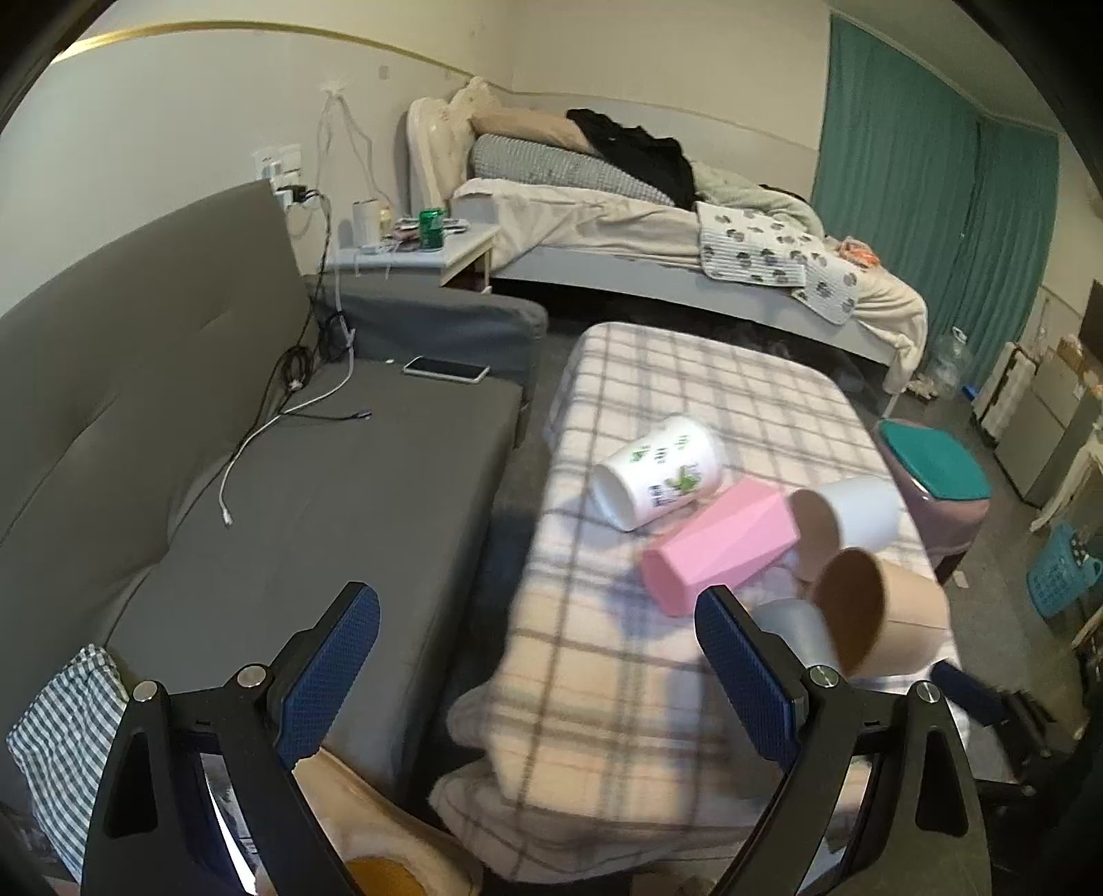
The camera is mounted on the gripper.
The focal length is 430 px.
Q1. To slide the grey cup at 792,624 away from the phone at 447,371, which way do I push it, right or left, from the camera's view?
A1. right

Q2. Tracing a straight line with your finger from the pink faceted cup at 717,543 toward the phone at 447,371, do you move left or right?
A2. left

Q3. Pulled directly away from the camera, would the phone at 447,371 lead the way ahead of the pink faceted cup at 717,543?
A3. yes

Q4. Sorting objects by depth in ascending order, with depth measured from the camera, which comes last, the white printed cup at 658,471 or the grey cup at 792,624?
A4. the white printed cup

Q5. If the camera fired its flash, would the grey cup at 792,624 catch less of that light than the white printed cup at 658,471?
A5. no

